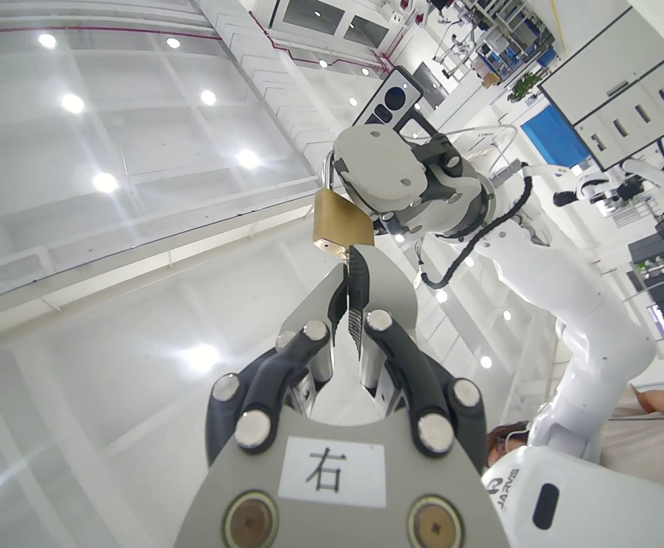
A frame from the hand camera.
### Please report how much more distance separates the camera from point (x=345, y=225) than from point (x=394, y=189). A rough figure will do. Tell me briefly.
Estimated 23 millimetres.

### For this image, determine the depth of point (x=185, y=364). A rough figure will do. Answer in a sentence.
Its depth is about 2432 millimetres.

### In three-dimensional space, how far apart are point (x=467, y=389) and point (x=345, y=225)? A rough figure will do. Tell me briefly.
Roughly 116 millimetres.

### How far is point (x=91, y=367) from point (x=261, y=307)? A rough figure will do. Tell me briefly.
Roughly 1736 millimetres in a straight line.

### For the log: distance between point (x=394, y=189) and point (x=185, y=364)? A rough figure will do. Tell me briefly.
Roughly 3004 millimetres in a straight line.

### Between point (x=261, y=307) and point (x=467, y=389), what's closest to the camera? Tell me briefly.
Point (x=467, y=389), by the look of it.

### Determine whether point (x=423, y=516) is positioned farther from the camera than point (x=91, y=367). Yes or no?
no

